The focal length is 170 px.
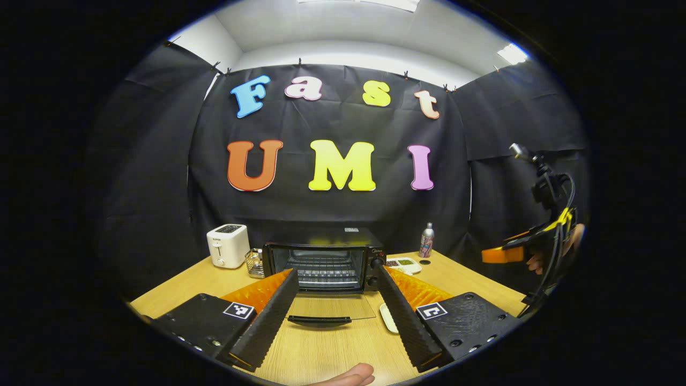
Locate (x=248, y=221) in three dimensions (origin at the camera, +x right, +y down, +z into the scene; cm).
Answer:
(-42.5, 12.6, 70.3)

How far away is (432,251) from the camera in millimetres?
688

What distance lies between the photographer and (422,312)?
61 millimetres

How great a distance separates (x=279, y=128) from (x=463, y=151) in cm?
105.8

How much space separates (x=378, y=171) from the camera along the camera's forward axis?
807 millimetres

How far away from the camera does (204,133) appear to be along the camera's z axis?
0.618m

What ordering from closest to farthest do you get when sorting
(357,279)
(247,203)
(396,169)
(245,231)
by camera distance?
(357,279) < (245,231) < (247,203) < (396,169)

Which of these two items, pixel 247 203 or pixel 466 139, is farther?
pixel 466 139

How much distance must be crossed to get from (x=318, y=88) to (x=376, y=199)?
78.1 cm

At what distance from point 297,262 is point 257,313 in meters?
0.495

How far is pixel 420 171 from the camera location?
81.4 centimetres

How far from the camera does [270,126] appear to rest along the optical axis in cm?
74.6

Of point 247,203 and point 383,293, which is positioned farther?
point 247,203

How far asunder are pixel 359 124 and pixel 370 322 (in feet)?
3.071

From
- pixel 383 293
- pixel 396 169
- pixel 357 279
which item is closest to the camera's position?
pixel 383 293

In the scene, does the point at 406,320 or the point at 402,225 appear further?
the point at 402,225

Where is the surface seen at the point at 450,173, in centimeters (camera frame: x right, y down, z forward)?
(63.0, -15.1, 83.4)

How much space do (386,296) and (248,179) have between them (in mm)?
775

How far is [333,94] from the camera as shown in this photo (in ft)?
2.635

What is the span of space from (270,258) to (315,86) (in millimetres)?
987

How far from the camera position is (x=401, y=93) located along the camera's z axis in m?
0.862

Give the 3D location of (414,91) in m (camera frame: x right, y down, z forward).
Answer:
(0.484, -0.795, 0.855)

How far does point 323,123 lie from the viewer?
0.799 m
